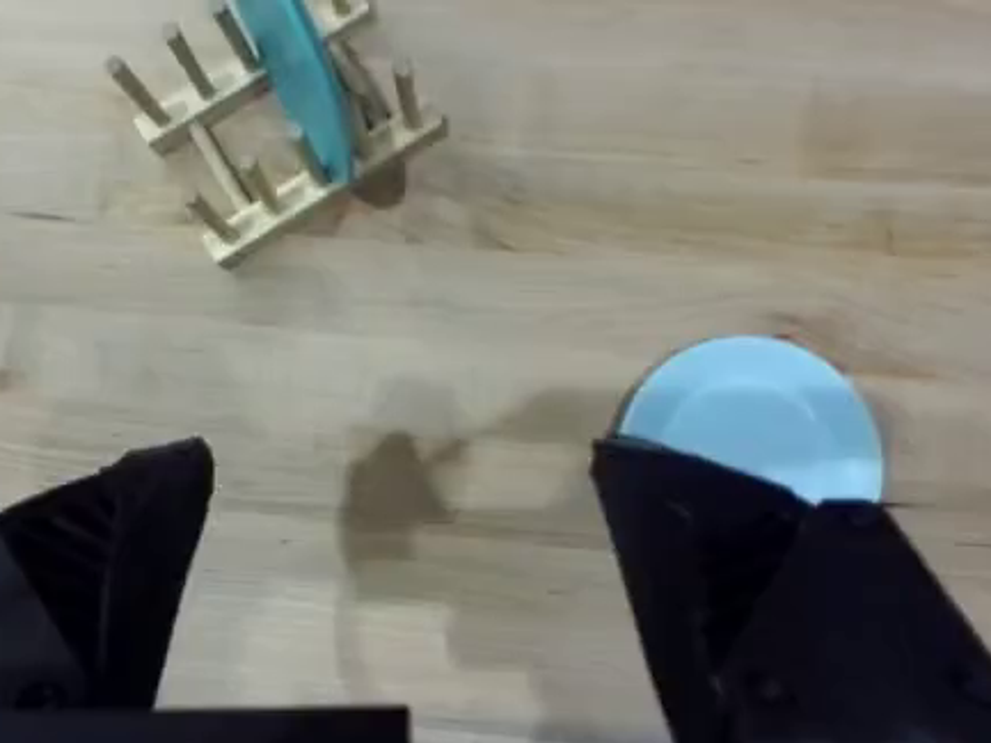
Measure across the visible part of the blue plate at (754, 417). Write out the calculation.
True size ≈ 10.4 cm
Edge pixels: (653, 370), (882, 452)
Apparent size = √((882 − 653)² + (452 − 370)²) = 243 px
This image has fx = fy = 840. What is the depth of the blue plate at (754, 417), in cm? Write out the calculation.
Depth = focal length × true size ÷ apparent size = 840 × 10.4 ÷ 243 = 36.0 cm
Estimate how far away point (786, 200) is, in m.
0.39
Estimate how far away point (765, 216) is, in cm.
39.0
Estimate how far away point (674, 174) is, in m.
0.40
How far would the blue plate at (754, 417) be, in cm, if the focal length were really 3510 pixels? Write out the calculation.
Depth = focal length × true size ÷ apparent size = 3510 × 10.4 ÷ 243 = 150.2 cm
